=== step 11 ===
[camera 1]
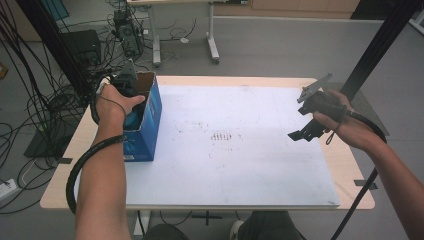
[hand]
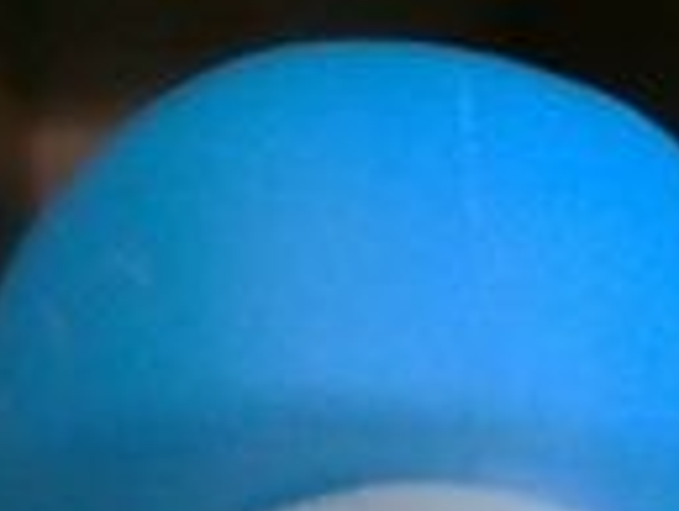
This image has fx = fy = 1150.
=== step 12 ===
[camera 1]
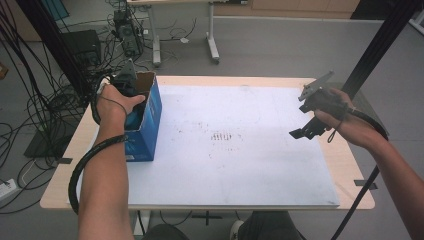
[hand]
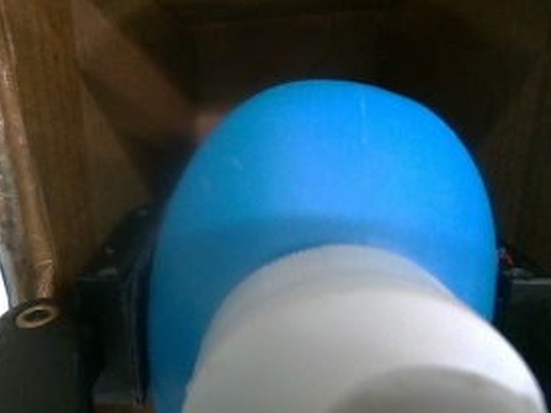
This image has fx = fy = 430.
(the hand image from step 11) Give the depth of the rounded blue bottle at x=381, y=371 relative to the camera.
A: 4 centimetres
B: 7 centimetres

B

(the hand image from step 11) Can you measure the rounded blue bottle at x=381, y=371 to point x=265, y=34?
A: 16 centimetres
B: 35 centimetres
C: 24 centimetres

A

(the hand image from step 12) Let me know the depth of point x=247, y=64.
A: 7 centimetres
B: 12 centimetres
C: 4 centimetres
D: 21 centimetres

D

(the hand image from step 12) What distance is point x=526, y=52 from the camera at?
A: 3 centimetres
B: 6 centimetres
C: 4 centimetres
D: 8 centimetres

D

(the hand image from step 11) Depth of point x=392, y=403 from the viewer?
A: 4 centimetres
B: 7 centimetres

B

